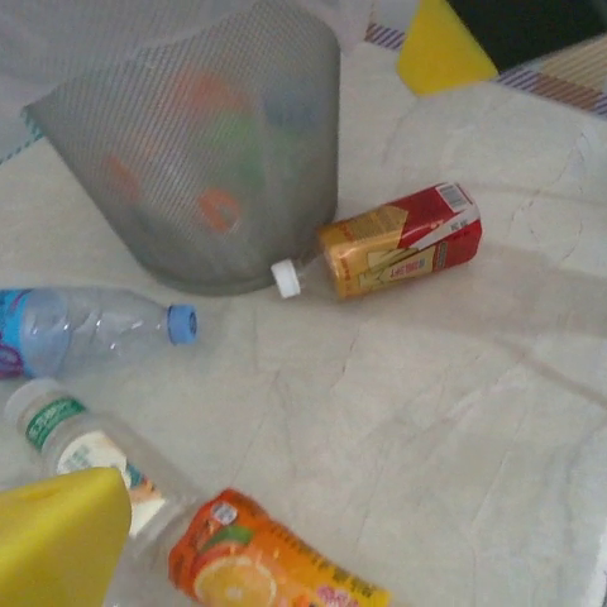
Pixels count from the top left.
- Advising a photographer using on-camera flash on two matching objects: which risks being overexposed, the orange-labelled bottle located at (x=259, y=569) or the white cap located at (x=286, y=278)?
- The orange-labelled bottle
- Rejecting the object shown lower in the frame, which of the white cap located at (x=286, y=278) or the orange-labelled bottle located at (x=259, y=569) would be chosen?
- The white cap
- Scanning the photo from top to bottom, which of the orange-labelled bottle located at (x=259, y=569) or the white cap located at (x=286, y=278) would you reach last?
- The orange-labelled bottle
